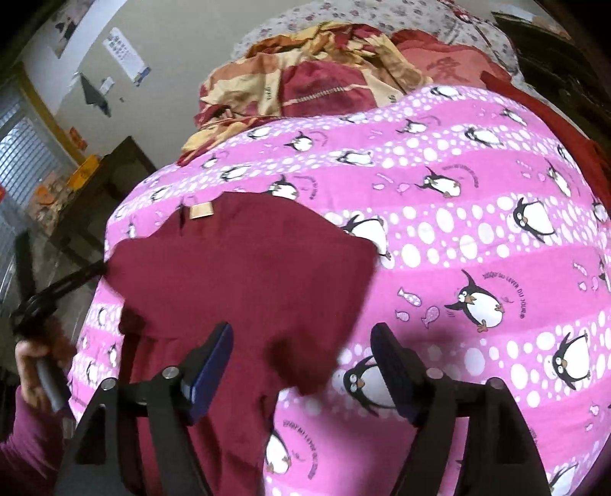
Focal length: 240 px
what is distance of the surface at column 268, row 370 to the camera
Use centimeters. 19.0
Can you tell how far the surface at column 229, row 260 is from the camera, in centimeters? 25.9
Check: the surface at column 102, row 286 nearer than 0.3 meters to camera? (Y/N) N
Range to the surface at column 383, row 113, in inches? 13.3
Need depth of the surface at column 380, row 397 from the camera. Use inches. 6.2
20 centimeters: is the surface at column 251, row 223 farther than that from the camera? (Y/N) Y
